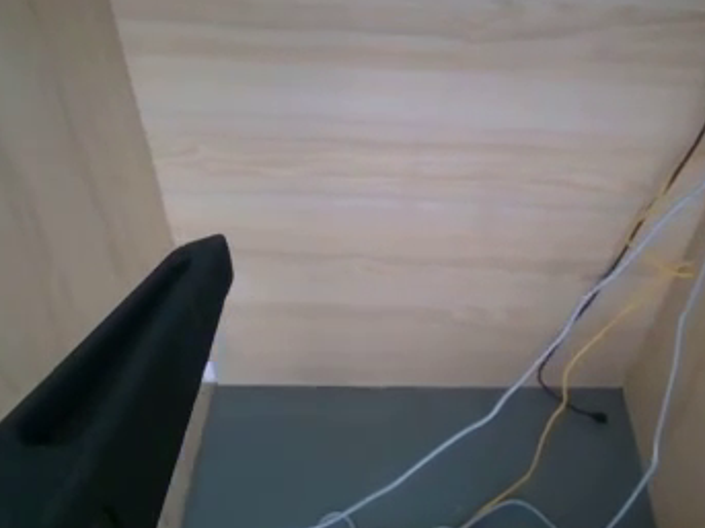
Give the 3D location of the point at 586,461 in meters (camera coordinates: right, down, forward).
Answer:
(0.394, 0.336, 1.097)

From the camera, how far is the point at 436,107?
0.82 metres

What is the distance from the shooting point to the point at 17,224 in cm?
60.4

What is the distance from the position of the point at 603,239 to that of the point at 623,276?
0.286 ft

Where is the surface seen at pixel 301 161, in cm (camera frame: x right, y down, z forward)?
(-6.3, -12.7, 88.4)

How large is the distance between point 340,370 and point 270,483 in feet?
0.71

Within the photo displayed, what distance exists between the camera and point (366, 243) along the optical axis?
3.202ft

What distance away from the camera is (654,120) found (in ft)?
2.65

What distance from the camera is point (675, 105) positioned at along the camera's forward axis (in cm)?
79.0

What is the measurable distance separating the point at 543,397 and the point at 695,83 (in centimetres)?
61.2

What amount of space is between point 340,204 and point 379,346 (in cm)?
30.6

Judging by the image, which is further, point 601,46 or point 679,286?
point 679,286

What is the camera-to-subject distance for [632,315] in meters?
1.05

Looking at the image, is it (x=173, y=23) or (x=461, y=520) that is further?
(x=461, y=520)

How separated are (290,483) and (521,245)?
20.70 inches

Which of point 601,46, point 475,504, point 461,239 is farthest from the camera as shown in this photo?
point 475,504

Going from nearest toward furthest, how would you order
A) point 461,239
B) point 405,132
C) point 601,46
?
1. point 601,46
2. point 405,132
3. point 461,239

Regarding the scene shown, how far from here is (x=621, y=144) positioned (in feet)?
2.73

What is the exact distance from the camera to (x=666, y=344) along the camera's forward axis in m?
1.01

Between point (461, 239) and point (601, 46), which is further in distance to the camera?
point (461, 239)

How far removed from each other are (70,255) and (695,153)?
0.73 meters

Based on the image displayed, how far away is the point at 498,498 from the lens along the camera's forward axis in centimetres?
106.5

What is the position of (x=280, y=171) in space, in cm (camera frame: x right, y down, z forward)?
(-8.9, -11.5, 89.6)
